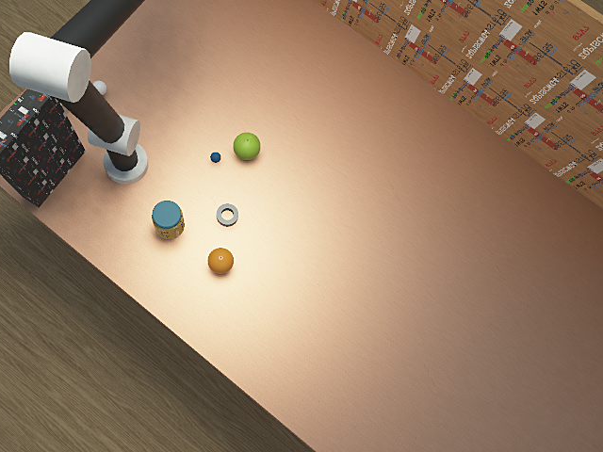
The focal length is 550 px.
farther of point x=2, y=70 and the box at x=32, y=146 ... Point x=2, y=70
straight-line distance the box at x=32, y=146 to the jar at x=168, y=219 ... 0.3 meters
camera-to-point x=20, y=110 distance ... 1.1 meters
the jar at x=168, y=219 distance from viewpoint ... 1.3 meters
point x=8, y=151 to point x=58, y=178 dist ... 0.3 meters
